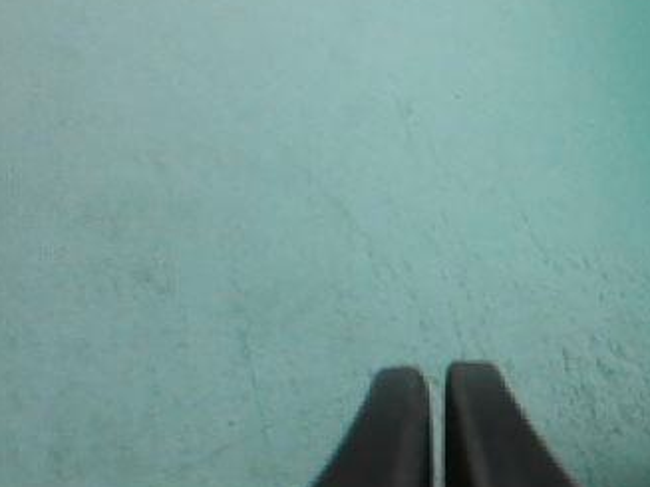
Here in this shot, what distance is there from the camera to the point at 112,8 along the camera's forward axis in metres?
0.424

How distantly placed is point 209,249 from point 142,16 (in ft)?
0.383

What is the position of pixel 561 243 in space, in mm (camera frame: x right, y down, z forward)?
(114, 0, 466)

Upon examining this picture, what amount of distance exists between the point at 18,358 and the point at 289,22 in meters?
0.215

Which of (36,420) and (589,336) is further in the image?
(589,336)

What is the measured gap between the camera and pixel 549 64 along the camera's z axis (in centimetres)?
54.3

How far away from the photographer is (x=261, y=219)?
0.397 meters

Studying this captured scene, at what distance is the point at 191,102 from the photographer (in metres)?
0.415

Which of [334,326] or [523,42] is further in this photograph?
[523,42]

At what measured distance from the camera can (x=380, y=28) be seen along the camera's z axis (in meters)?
0.495

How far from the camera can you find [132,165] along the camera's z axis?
385 mm

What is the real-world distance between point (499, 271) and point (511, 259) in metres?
0.012

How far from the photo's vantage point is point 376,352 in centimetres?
38.5

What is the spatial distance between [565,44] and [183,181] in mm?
275

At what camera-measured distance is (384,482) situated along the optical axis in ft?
0.293

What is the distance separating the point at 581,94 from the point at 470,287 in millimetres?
175

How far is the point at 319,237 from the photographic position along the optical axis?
0.405 m

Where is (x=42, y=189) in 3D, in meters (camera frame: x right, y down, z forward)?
(-0.099, -0.020, 0.363)

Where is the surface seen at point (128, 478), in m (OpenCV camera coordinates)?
(-0.060, 0.072, 0.321)

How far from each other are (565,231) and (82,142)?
0.752ft
